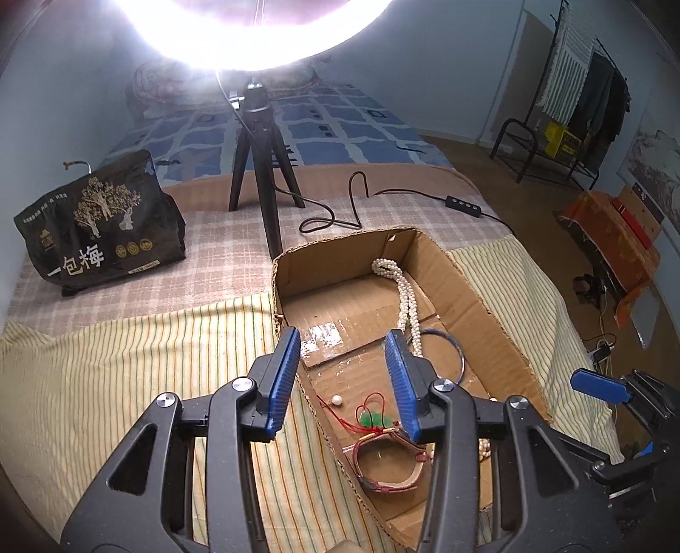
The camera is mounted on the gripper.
The 3D distance between the spot at [271, 318] and the spot at [531, 394] comes to 26 cm.
Between the spot at [347, 194] and the spot at [423, 480], the one lying at greater depth is the spot at [347, 194].
Along the optical axis, the spot at [139, 120] is offset behind the spot at [231, 101] by 45 cm.
Measured from the camera, the spot at [531, 394] is 17 cm away.
The distance from the camera to the spot at [226, 89] is 19 cm.
